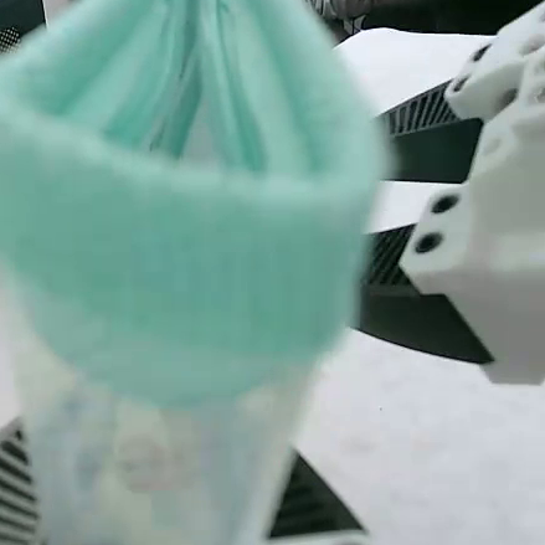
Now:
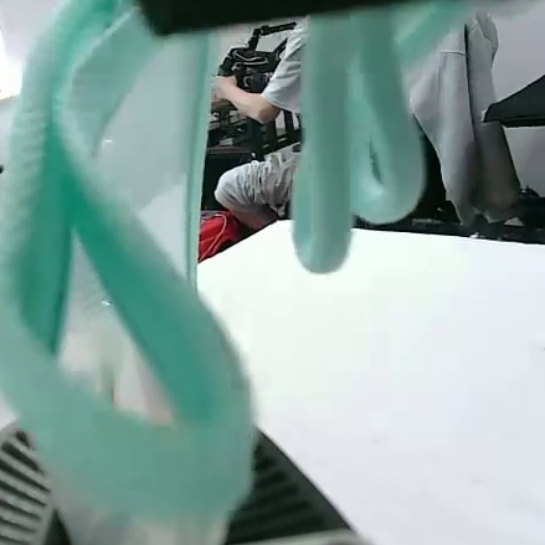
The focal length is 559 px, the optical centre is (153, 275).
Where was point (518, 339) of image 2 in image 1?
out of view
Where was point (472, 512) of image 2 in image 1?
out of view
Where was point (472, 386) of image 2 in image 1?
out of view
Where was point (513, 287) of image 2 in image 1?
out of view
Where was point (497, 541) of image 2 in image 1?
out of view
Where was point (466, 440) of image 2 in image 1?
out of view
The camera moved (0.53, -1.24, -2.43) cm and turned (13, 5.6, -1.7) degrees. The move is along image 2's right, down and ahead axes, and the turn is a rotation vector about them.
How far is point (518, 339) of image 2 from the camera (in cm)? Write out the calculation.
Match in image 1: out of view, so can't triangulate
Depth ≈ 35.9 cm
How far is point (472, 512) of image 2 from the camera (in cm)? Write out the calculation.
Match in image 1: out of view, so can't triangulate
Depth ≈ 26.1 cm
